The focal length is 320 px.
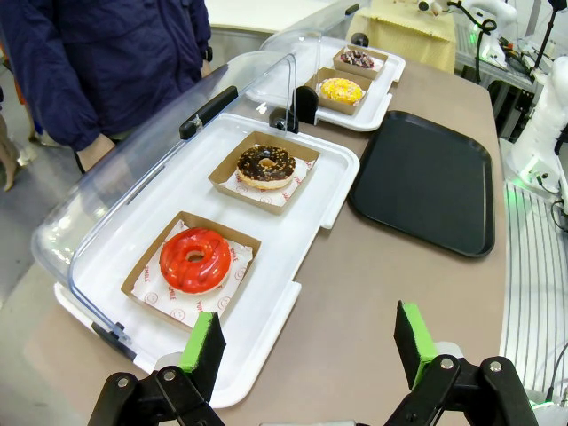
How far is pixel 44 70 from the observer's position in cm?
40.3

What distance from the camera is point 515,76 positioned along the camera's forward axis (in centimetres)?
123.3

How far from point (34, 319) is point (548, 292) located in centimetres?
192.3

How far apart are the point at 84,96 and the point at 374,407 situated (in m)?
0.670

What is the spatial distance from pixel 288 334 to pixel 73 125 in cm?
50.5

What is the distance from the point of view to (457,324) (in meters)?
0.377

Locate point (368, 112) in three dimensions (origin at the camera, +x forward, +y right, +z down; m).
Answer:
(0.669, 0.187, -0.233)

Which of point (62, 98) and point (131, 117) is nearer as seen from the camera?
point (62, 98)

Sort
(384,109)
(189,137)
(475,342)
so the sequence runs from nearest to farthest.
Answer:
(189,137)
(475,342)
(384,109)

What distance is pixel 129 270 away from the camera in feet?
1.364

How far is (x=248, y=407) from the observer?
0.315m

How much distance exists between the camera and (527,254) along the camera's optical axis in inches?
23.76

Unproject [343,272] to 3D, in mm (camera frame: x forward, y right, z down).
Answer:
(429, 82, 75)

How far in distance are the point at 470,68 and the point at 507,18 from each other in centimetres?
39.3

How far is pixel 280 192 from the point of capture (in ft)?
1.656

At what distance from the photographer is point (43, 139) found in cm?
192.2

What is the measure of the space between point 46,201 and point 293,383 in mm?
1947

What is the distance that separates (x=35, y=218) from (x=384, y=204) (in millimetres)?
1926

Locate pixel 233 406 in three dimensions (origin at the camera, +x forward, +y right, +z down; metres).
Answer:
(0.316, -0.056, 0.211)

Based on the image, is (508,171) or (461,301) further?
(508,171)

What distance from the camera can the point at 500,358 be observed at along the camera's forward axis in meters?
0.090

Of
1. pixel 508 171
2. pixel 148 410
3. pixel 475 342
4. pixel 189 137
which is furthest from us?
pixel 508 171
